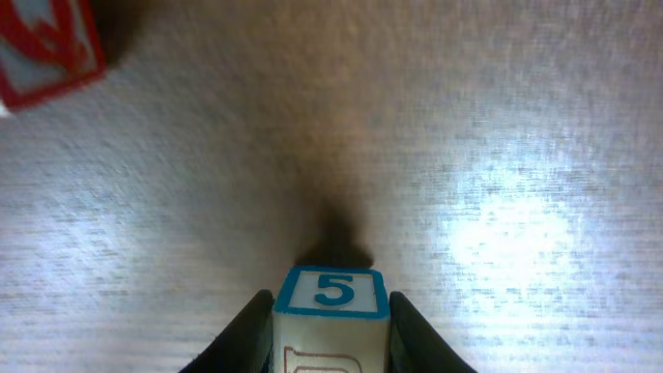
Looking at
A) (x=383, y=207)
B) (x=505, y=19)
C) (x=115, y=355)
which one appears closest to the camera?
(x=505, y=19)

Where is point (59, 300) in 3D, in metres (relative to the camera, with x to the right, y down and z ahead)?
(-0.098, 0.042, 0.122)

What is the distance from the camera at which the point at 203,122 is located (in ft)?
0.281

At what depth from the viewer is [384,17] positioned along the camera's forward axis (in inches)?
2.87

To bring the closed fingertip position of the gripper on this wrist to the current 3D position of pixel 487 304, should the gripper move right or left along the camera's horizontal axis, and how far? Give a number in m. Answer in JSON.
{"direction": "right", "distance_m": 0.057}

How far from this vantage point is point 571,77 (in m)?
0.079

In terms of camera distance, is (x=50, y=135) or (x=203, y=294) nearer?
(x=50, y=135)

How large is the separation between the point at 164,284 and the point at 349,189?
0.074m

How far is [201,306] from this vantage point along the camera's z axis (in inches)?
4.79

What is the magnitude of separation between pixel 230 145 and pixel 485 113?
66 millimetres

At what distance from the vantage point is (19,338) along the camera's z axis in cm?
13.3

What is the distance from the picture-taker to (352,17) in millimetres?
73

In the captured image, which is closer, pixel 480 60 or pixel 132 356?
pixel 480 60

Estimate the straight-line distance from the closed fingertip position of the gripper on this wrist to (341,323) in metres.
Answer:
0.018

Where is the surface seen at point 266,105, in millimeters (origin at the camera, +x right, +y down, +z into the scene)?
(-15, -20, 83)

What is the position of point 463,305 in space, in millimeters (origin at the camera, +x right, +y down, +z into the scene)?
(48, 43, 120)

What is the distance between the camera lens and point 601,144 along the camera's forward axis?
0.287 ft

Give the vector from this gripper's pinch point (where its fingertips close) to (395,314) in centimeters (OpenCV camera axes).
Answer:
(1.6, -0.4, -1.5)

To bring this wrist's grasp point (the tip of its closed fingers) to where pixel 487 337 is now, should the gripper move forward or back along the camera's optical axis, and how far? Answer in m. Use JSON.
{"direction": "forward", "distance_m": 0.034}

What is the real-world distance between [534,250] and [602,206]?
0.074 ft

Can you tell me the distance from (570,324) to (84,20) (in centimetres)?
17.5

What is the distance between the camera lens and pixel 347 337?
0.255 feet

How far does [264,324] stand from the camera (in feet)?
0.256

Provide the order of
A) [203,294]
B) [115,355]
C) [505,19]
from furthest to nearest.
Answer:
[115,355] > [203,294] > [505,19]

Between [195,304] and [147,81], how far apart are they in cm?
8.0

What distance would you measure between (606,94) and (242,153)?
92mm
